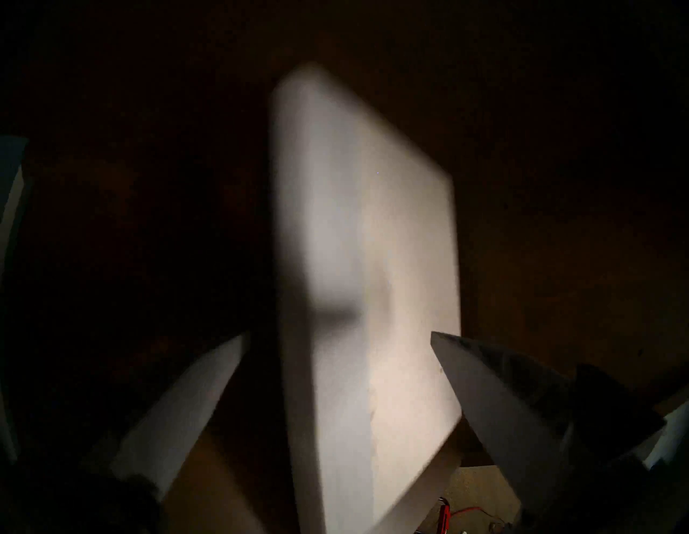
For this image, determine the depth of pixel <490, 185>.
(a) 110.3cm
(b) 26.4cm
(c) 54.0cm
b

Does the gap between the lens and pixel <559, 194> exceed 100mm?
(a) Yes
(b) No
a

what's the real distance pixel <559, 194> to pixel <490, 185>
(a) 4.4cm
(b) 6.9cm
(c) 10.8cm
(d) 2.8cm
b

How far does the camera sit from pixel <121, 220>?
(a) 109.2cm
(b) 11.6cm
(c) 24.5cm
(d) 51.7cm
b

